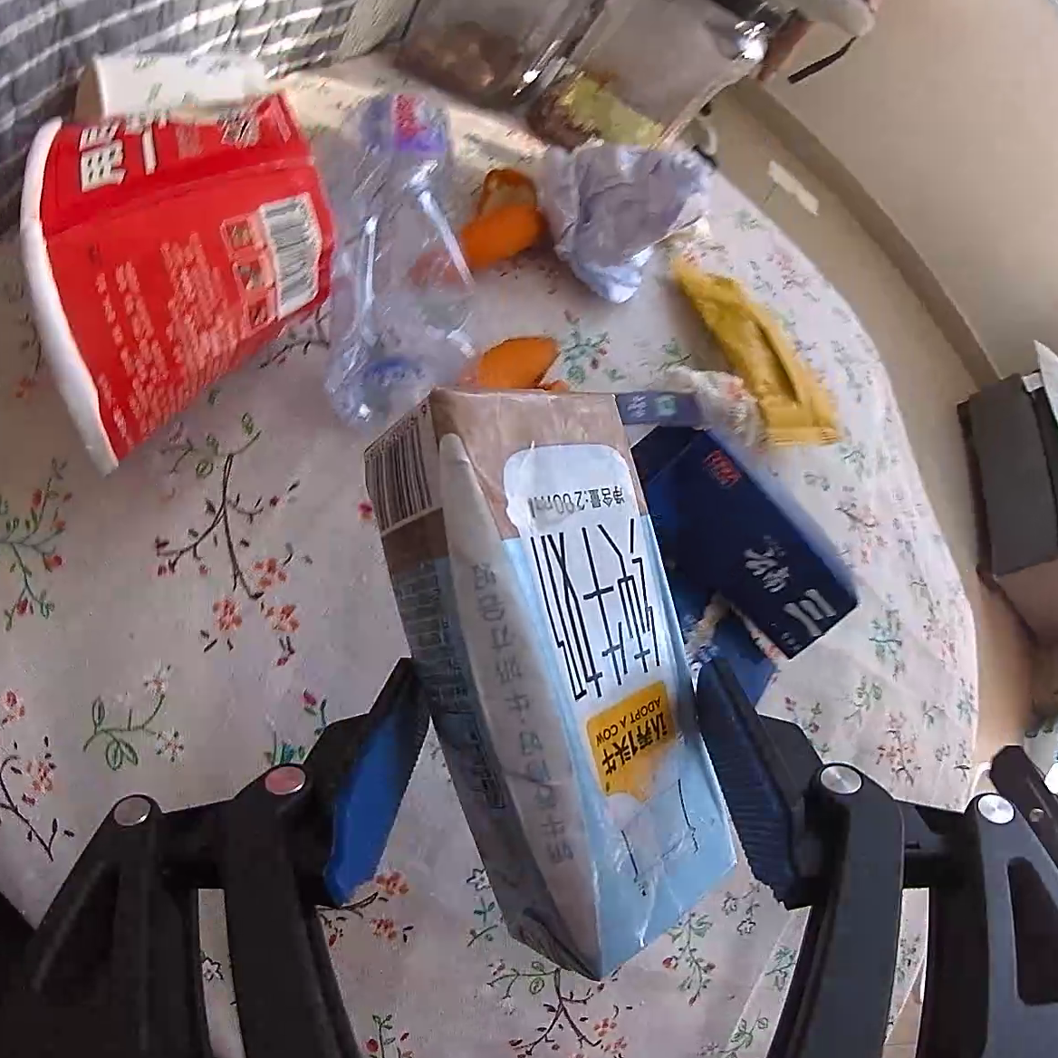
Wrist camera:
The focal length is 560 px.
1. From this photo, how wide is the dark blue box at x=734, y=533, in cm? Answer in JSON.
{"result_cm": 5.1}
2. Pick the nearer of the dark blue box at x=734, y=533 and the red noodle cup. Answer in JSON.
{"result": "red noodle cup"}
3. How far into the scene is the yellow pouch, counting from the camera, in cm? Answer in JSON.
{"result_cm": 26.3}
